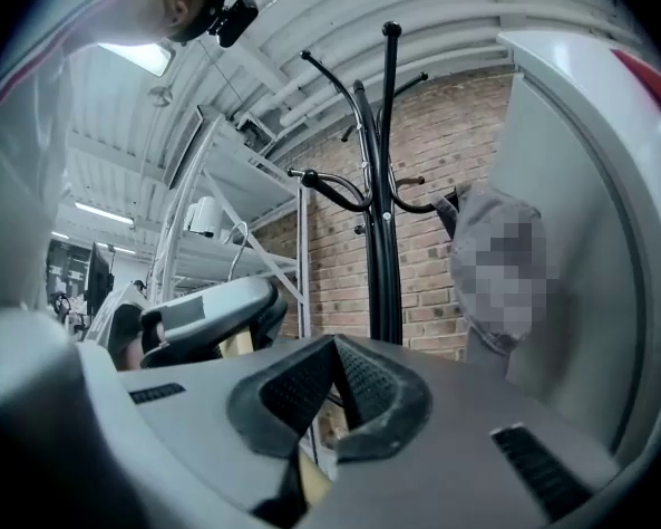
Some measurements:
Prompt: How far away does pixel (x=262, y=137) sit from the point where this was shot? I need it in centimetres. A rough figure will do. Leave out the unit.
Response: 141

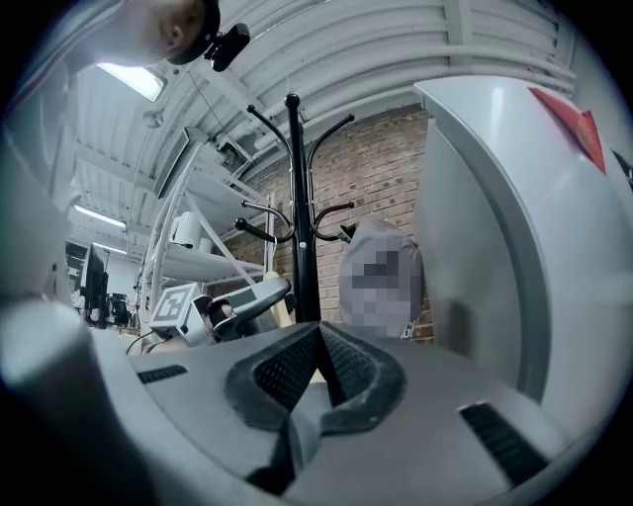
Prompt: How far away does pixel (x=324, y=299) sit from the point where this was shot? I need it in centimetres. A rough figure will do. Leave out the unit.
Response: 81

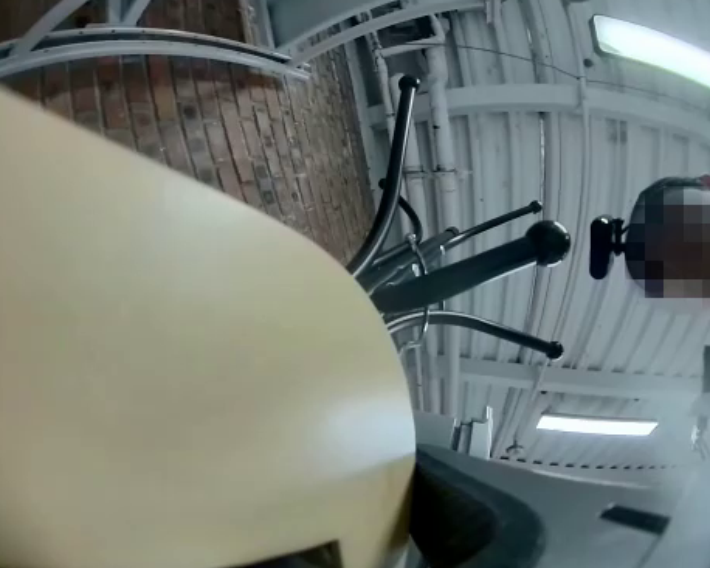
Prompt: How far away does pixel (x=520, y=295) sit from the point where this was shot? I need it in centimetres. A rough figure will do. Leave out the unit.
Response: 151

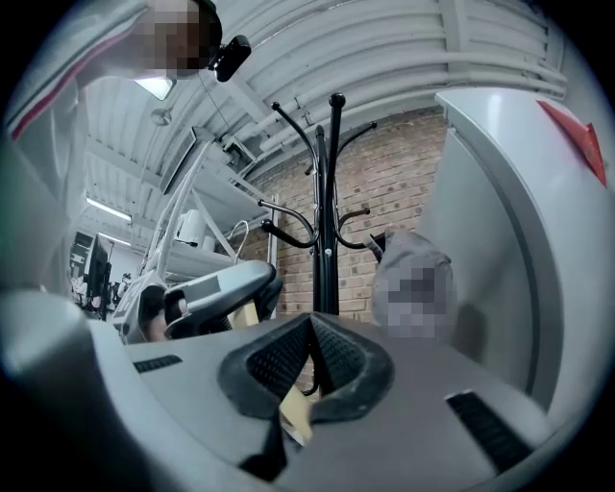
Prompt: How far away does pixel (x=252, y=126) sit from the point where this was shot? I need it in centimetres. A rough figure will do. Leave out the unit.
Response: 111

